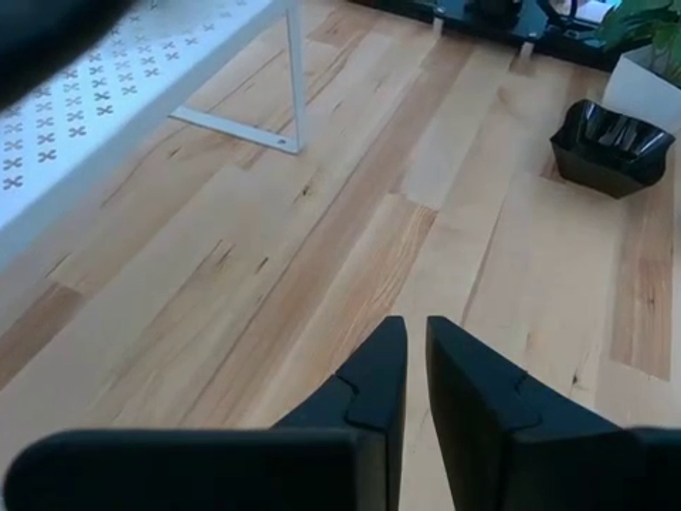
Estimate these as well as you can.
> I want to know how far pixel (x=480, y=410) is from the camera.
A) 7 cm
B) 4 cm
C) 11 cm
A) 7 cm
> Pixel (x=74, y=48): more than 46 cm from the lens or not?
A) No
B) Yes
A) No
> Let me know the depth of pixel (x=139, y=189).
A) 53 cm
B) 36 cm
B) 36 cm
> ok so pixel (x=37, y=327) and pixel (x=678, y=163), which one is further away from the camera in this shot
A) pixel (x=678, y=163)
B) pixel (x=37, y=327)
A) pixel (x=678, y=163)
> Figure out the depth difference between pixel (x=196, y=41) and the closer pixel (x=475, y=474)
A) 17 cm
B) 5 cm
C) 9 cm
A) 17 cm
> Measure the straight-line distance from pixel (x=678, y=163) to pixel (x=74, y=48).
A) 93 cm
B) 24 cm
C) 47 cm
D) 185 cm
C) 47 cm
